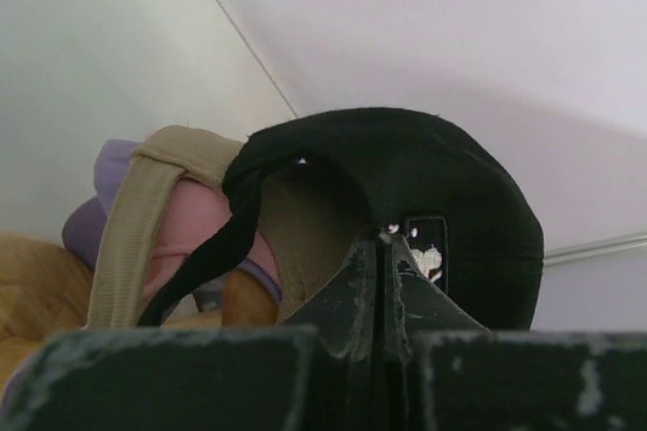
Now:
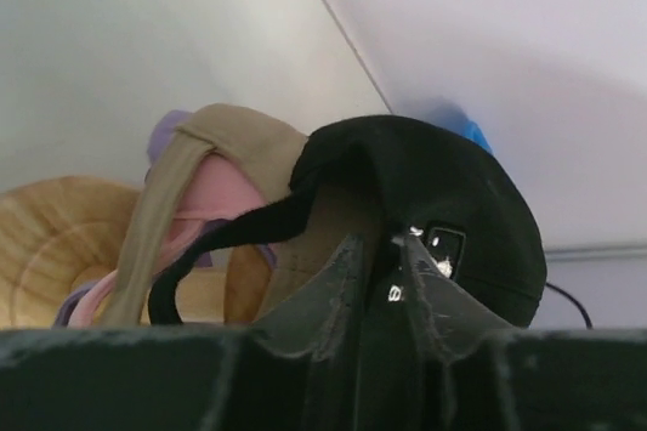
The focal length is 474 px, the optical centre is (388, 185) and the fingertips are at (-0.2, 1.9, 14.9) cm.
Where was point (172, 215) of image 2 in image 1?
[151, 252]
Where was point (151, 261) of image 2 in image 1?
[133, 307]
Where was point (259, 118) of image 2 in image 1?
[221, 139]
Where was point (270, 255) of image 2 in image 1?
[264, 276]
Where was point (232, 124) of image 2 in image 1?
[198, 145]
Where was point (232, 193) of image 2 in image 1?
[212, 221]
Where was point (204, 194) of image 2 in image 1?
[181, 226]
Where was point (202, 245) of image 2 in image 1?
[181, 283]
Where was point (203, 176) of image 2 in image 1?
[177, 205]
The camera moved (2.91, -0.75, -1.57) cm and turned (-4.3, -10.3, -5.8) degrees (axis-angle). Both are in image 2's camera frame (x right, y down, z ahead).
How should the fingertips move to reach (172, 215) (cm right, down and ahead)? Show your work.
Match in image 1: (151, 252)
Lens distortion: small
Corrected for the turn = (151, 252) rotated by (4.3, 10.3, 5.8) degrees = (247, 194)
Disparity in x = 247 - 172 = 75 px
Pixels from centre = 247 - 388 = -141 px
Depth = (focal length * move right - pixels from centre * move ahead) / disparity = (474 * 2.91 - (-141) * (-1.57)) / 75 = (1379.34 - 221.37) / 75 = 1157.97 / 75 = 15.4 cm
Right of the camera = (x - centre x) * depth / focal length = (172 - 388) * 15.4 / 474 = -7.0 cm
Down from the camera = (y - centre y) * depth / focal length = (215 - 185) * 15.4 / 474 = 1.0 cm
Offset = (right, down, depth) - fingertips = (-7.0, 1.0, 15.4) - (-0.2, 1.9, 14.9) = (-6.8, -0.9, 0.5) cm
Between the fingers? no
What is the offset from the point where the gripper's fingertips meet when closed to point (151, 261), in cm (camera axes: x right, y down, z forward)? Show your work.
Match in image 1: (133, 307)
Lens distortion: small
Corrected for the turn = (133, 307) rotated by (4.3, 10.3, 5.8) degrees = (229, 242)
Disparity in x = 229 - 151 = 78 px
Pixels from centre = 229 - 388 = -159 px
Depth = (focal length * move right - pixels from centre * move ahead) / disparity = (474 * 2.91 - (-159) * (-1.57)) / 78 = (1379.34 - 249.63) / 78 = 1129.71 / 78 = 14.5 cm
Right of the camera = (x - centre x) * depth / focal length = (151 - 388) * 14.5 / 474 = -7.2 cm
Down from the camera = (y - centre y) * depth / focal length = (261 - 185) * 14.5 / 474 = 2.3 cm
Offset = (right, down, depth) - fingertips = (-7.2, 2.3, 14.5) - (-0.2, 1.9, 14.9) = (-7.0, 0.4, -0.4) cm
Between the fingers? no
